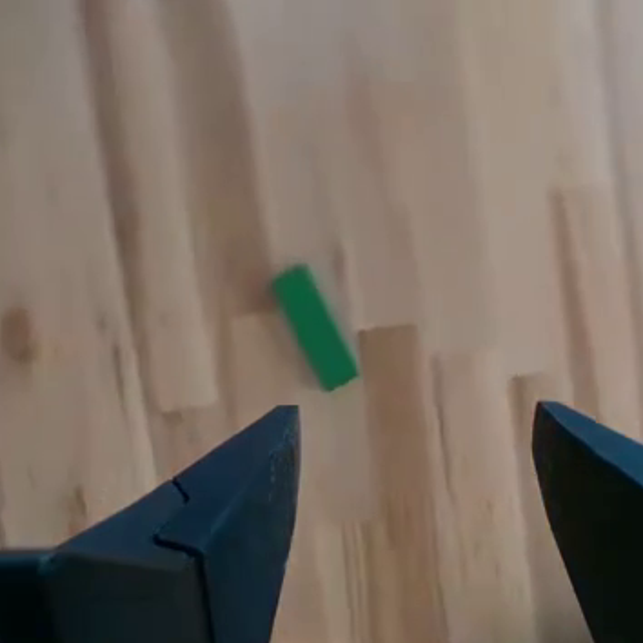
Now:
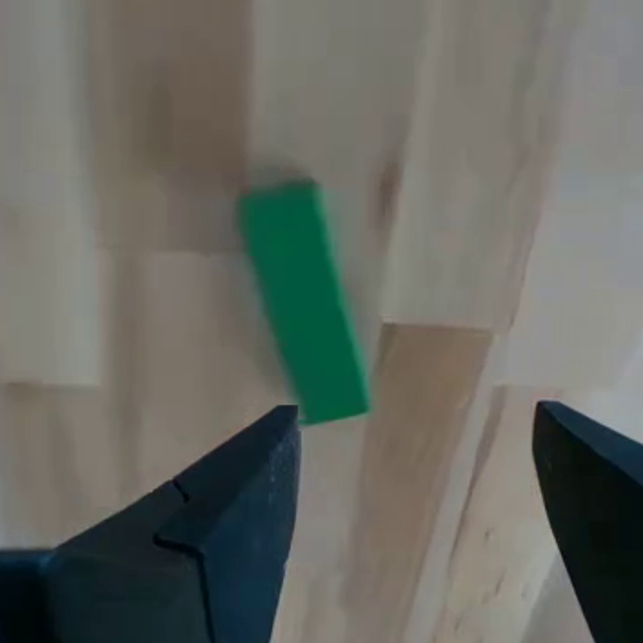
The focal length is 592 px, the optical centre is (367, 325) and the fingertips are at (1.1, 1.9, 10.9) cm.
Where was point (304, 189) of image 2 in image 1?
[302, 268]
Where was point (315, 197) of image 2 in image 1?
[307, 271]
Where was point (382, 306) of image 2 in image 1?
[353, 321]
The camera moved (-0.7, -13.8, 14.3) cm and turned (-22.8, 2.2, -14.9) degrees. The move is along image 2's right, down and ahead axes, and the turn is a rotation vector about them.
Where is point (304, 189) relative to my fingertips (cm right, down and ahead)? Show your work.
Same point in image 1: (302, 268)
Lens distortion: small
Without the rotation = (302, 268) rotated by (22.8, -2.2, 14.9) degrees = (321, -13)
Parallax in y = -13 − 189 = -202 px
Pixels from centre = -13 − 325 = -338 px
Depth = (focal length × move down − pixels from centre × move ahead) ÷ parallax = (592 × (-13.8) − (-338) × 14.3) ÷ (-202) = (-8169.6 − (-4833.4)) ÷ (-202) = -3336.2 ÷ (-202) = 16.5 cm
Right of the camera = (x − centre x) × depth ÷ focal length = (304 − 367) × 16.5 ÷ 592 = -1.8 cm
Down from the camera = (y − centre y) × depth ÷ focal length = (189 − 325) × 16.5 ÷ 592 = -3.8 cm
Offset = (right, down, depth) − fingertips = (-1.8, -3.8, 16.5) − (1.1, 1.9, 10.9) = (-2.9, -5.7, 5.6) cm
Between the fingers? no
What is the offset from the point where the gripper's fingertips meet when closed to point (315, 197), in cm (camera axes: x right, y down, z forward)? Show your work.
Same point in image 1: (307, 271)
Lens distortion: small
Without the rotation = (307, 271) rotated by (22.8, -2.2, 14.9) degrees = (326, -8)
Parallax in y = -8 − 197 = -205 px
Pixels from centre = -8 − 325 = -333 px
Depth = (focal length × move down − pixels from centre × move ahead) ÷ parallax = (592 × (-13.8) − (-333) × 14.3) ÷ (-205) = (-8169.6 − (-4761.9)) ÷ (-205) = -3407.7 ÷ (-205) = 16.6 cm
Right of the camera = (x − centre x) × depth ÷ focal length = (315 − 367) × 16.6 ÷ 592 = -1.5 cm
Down from the camera = (y − centre y) × depth ÷ focal length = (197 − 325) × 16.6 ÷ 592 = -3.6 cm
Offset = (right, down, depth) − fingertips = (-1.5, -3.6, 16.6) − (1.1, 1.9, 10.9) = (-2.6, -5.5, 5.7) cm
Between the fingers? no
